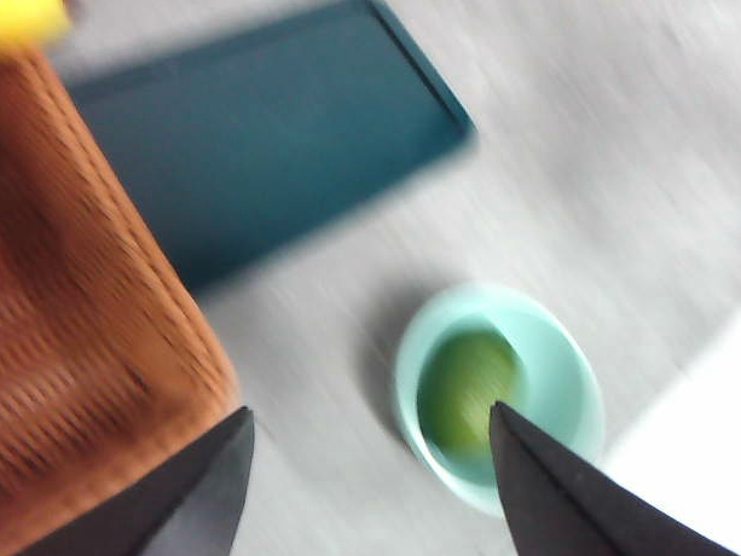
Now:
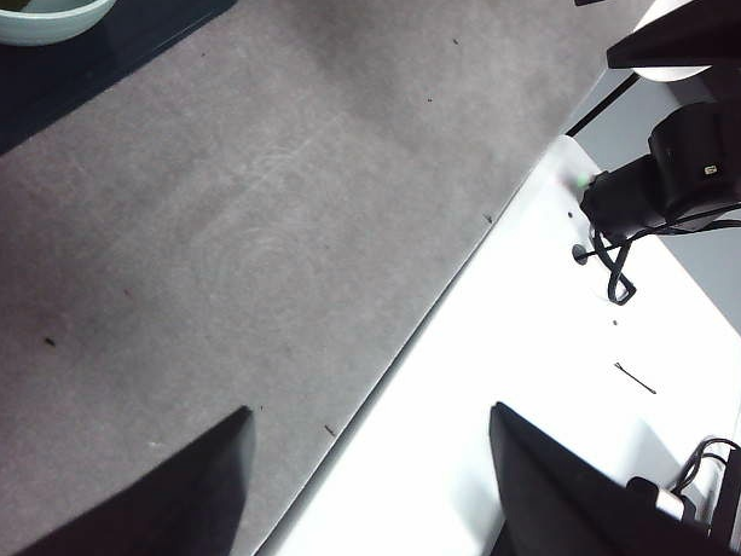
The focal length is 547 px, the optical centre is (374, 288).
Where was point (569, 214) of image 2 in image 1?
out of view
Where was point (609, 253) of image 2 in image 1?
out of view
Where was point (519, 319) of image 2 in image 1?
[704, 481]
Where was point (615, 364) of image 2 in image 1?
out of view
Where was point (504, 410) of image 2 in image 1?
on the gripper
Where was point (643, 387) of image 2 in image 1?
out of view
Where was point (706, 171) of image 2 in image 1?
out of view
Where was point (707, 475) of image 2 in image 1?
out of view
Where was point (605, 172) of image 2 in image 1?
out of view
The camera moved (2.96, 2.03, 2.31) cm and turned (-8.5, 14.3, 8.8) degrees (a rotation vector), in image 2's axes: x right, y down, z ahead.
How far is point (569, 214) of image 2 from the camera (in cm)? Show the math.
Match in image 1: out of view, so can't triangulate
Depth ≈ 49.5 cm
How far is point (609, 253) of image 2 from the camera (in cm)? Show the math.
Match in image 1: out of view, so can't triangulate
Depth ≈ 50.3 cm
